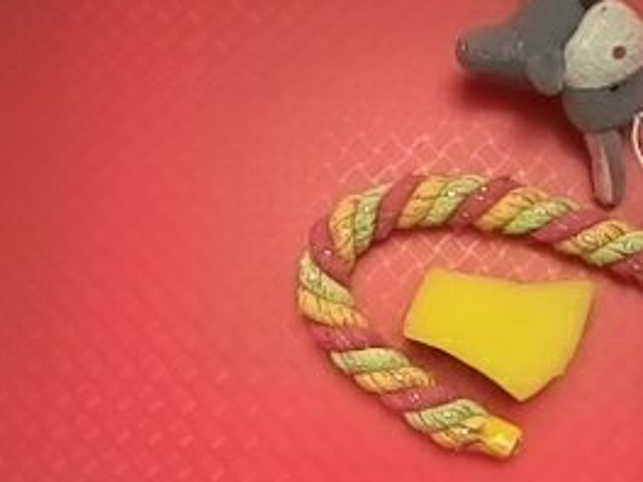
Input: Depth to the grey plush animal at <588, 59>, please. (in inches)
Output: 10.8in.
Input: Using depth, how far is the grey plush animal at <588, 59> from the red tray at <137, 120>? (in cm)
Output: Just about 16.6cm.
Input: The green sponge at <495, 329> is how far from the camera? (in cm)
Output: The camera is 27.6cm from the green sponge at <495, 329>.
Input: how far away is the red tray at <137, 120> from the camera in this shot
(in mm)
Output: Close to 316mm.
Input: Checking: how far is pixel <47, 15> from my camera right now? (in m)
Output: 0.328m, roughly.
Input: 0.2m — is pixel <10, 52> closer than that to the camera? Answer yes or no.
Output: No.
